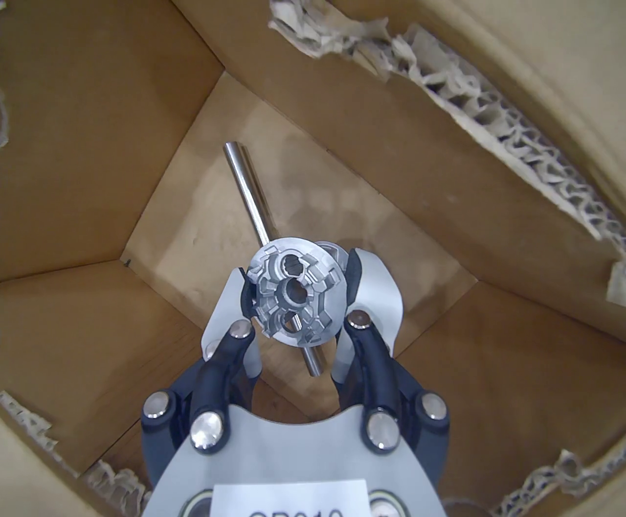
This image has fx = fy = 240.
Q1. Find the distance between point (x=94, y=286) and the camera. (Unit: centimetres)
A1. Approximately 20.6 centimetres.

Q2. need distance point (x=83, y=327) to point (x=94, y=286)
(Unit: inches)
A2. Approximately 1.9 inches.

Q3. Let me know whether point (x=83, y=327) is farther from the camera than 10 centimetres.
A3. Yes.

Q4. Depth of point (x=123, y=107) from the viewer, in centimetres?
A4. Approximately 15.2 centimetres.

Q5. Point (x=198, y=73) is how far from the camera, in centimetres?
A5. Approximately 18.2 centimetres.

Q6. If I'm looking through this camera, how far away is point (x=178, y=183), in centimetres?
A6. Approximately 23.2 centimetres.

